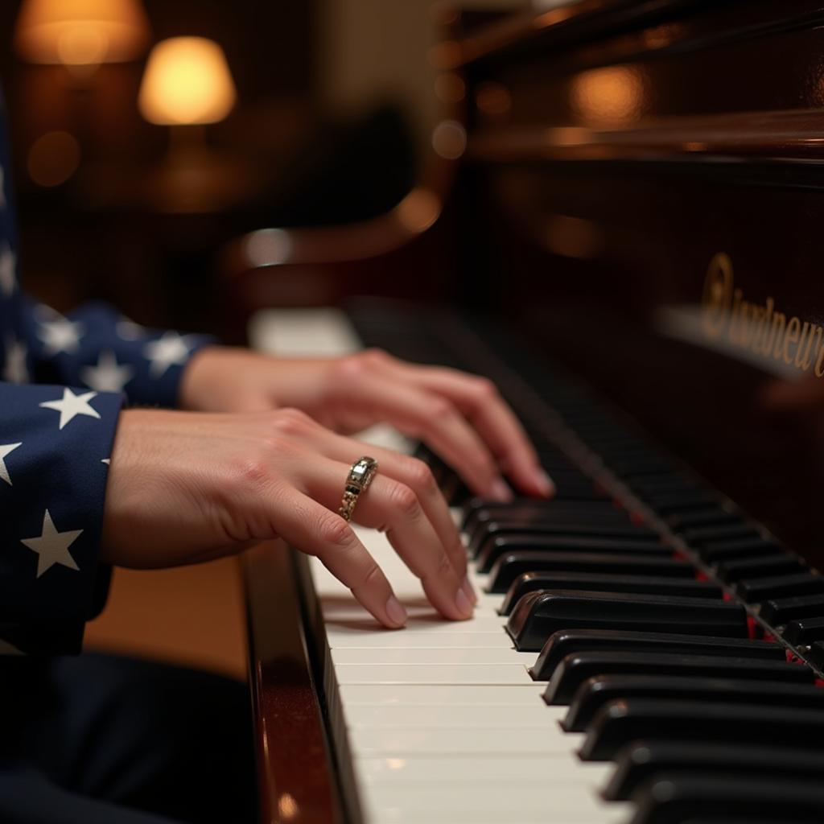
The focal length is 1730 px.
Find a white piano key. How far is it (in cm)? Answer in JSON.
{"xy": [481, 770], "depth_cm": 56.9}
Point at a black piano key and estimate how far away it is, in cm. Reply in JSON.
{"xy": [665, 666], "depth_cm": 61.3}
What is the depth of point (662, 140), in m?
0.830
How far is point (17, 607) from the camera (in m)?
0.671
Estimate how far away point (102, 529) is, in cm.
66.9
